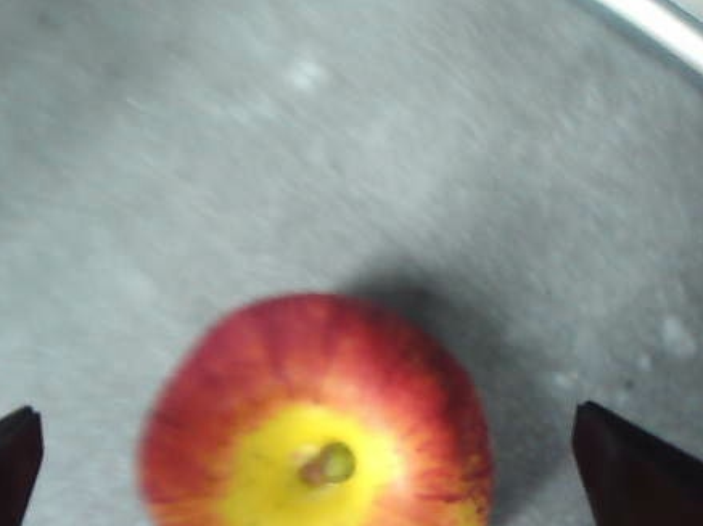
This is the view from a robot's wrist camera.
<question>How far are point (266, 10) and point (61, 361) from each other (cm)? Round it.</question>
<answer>12 cm</answer>
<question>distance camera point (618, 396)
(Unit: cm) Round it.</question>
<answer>18 cm</answer>
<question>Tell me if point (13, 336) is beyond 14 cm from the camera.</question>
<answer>Yep</answer>
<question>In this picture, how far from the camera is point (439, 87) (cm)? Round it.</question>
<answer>20 cm</answer>
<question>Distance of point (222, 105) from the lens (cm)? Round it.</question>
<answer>21 cm</answer>
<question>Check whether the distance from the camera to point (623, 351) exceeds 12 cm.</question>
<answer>Yep</answer>
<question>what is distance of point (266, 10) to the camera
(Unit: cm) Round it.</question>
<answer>21 cm</answer>
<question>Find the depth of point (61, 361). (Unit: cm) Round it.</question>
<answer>20 cm</answer>
